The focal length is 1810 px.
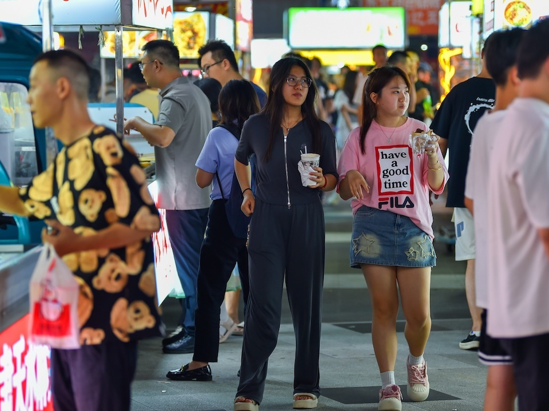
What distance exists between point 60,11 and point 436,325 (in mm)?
4457

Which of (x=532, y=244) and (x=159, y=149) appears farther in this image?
(x=159, y=149)

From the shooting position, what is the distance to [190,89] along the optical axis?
511 inches

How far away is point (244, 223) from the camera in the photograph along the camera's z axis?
37.0ft

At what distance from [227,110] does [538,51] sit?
19.9 ft

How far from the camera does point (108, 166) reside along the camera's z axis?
5.94m

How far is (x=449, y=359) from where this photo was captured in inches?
492

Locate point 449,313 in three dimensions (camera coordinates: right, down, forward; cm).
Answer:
(154, 95, 1595)

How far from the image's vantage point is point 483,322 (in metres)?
6.68

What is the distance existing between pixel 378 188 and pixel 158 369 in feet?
8.76

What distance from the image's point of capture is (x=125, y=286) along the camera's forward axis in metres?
6.06

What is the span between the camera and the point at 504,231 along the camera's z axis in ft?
18.7

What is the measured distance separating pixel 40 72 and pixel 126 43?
1868 cm

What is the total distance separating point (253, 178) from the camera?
10.5 metres

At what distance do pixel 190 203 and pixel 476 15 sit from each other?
32.9 ft

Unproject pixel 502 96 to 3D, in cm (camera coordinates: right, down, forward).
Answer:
(84, -40, 666)

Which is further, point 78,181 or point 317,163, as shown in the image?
point 317,163

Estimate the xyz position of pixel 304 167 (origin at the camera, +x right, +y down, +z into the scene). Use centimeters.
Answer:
(16, -20, 959)

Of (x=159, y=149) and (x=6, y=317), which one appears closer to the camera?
(x=6, y=317)

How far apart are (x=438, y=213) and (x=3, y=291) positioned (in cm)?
2198

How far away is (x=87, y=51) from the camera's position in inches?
1211

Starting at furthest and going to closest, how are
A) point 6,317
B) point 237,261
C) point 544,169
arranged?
point 237,261, point 6,317, point 544,169

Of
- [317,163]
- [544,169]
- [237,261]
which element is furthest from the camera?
[237,261]
